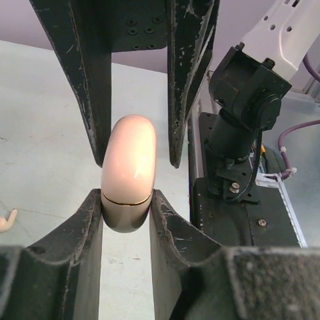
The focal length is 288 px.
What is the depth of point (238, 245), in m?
0.322
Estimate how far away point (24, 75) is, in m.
0.535
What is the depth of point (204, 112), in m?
0.511
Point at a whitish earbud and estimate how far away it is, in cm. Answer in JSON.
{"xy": [3, 220], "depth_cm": 29.0}
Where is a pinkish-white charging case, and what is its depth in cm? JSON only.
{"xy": [128, 167], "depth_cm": 11.4}
